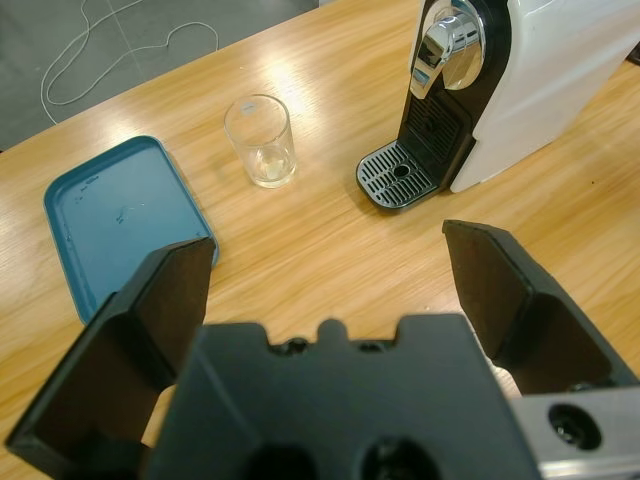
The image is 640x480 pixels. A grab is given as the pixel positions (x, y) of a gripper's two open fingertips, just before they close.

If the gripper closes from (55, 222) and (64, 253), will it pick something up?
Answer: No

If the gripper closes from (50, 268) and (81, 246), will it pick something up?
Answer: Yes

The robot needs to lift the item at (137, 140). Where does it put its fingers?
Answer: [[41, 246], [78, 227]]

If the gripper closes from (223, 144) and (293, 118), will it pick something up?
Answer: Yes

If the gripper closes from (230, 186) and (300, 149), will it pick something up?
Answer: No

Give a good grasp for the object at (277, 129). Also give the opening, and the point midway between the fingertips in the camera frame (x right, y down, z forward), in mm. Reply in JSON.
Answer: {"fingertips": [[223, 145], [296, 122]], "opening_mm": 90, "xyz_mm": [-78, -149, 351]}

